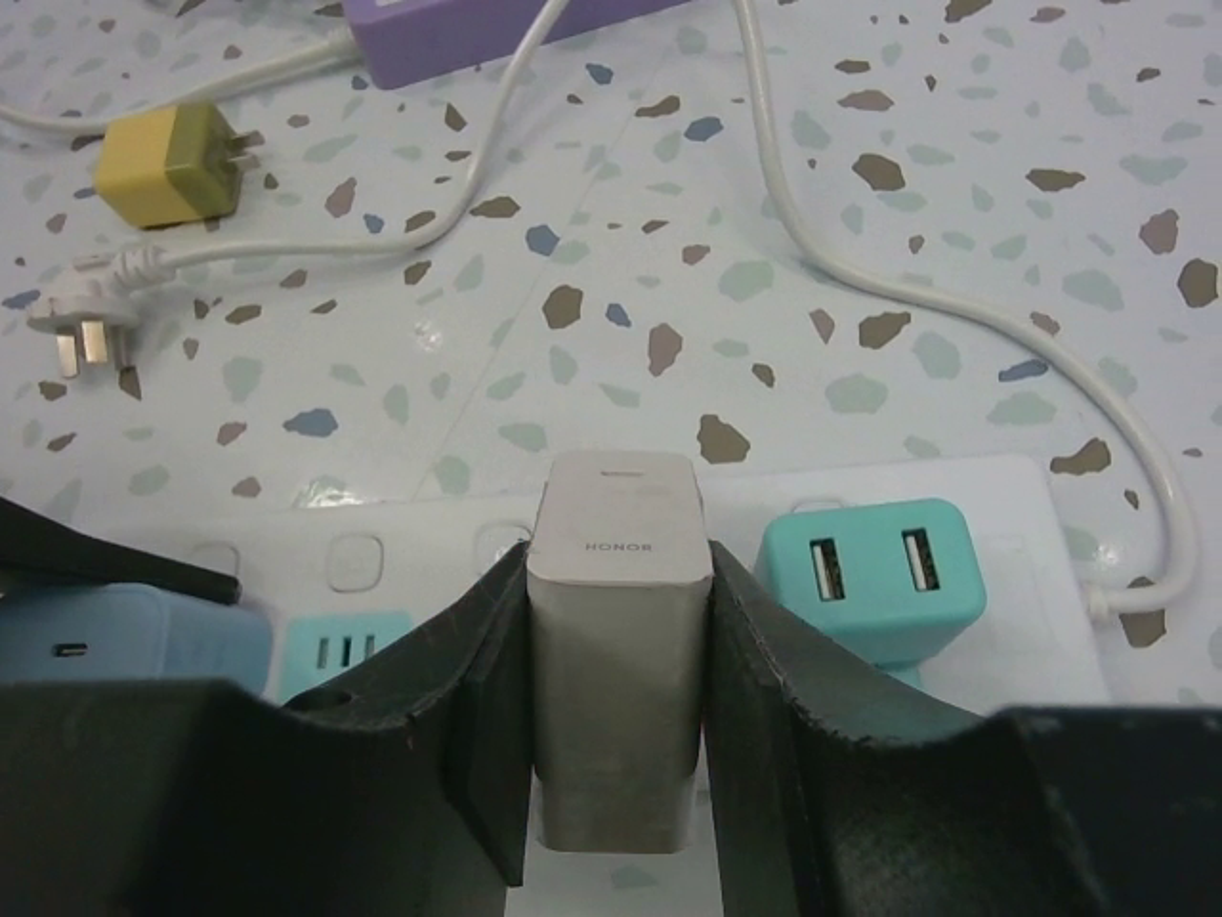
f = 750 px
**Question:** Shove the teal charger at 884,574 away from the white block-shaped plug at 621,562: does it go right or left in this picture?
**Answer:** right

**Question:** A robot computes the horizontal offset from the teal charger to the white block-shaped plug at 621,562 in image pixels, with x increasing rightward. Is that offset negative or positive?
**Answer:** negative

**Question:** With depth measured from the camera, does `depth(the teal charger) > depth(the yellow plug at 172,163)` hold?
**Answer:** no

**Question:** Which of the purple power strip or the yellow plug at 172,163 could be slid left, as the camera sees it, without getting any closer to the other?
**Answer:** the yellow plug

**Question:** Would the teal charger need a longer hook than the yellow plug at 172,163 to pull it in to the camera?
**Answer:** no

**Question:** Would a camera move just long enough to touch the purple power strip be too short to touch the white block-shaped plug at 621,562?
**Answer:** no

